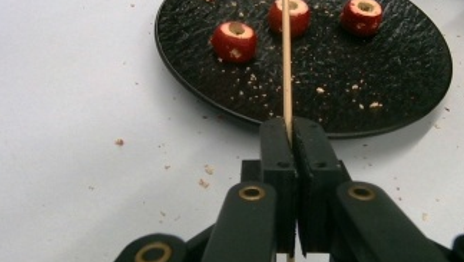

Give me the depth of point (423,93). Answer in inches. 7.2
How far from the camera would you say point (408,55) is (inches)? 8.4
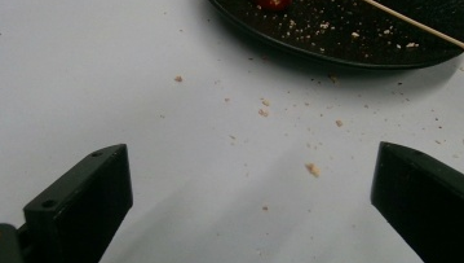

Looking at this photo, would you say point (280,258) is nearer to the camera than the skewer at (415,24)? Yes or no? Yes.
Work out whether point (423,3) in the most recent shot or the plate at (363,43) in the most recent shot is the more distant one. point (423,3) in the most recent shot
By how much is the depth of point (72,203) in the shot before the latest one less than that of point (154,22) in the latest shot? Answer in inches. 1.6
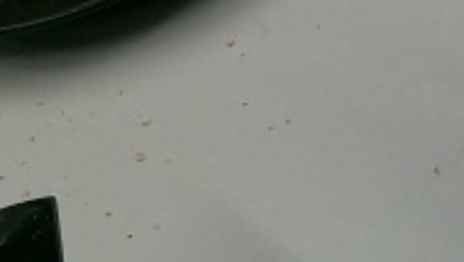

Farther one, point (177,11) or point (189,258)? point (177,11)
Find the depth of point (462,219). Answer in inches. 4.7
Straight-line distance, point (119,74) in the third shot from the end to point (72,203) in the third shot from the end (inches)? 3.6
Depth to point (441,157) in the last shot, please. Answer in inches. 5.1
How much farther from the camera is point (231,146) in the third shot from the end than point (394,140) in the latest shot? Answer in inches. 1.6
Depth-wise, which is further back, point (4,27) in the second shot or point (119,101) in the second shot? point (4,27) in the second shot
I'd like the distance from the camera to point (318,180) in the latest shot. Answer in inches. 5.4
